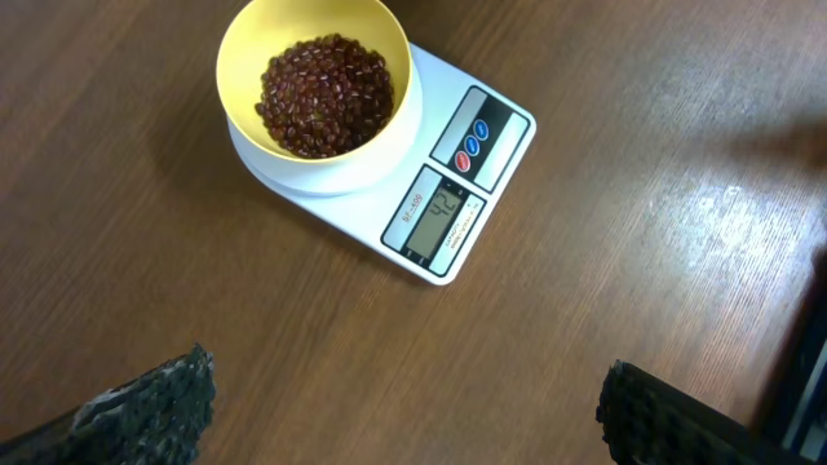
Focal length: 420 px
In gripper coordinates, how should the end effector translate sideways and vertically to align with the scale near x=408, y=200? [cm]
0.4 centimeters left, 4.3 centimeters down
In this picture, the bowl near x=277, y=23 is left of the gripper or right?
Left
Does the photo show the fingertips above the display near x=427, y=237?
No
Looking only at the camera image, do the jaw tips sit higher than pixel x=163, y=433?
Yes
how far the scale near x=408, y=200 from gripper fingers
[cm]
About 22.3 centimeters
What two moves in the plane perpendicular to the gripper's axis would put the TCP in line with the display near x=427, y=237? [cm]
1.0 centimeters right, 6.7 centimeters down
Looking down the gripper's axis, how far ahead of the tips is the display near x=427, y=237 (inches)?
About 8.2 inches
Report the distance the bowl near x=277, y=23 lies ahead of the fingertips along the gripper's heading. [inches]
About 9.6 inches
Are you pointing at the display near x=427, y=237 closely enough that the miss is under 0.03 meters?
No
